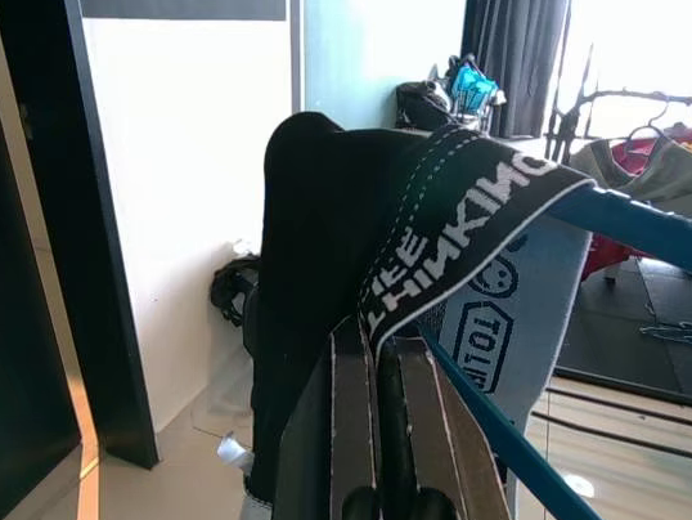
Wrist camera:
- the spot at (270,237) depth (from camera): 14.3 centimeters
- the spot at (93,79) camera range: 89.3 centimeters
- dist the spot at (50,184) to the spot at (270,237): 96.6 centimeters
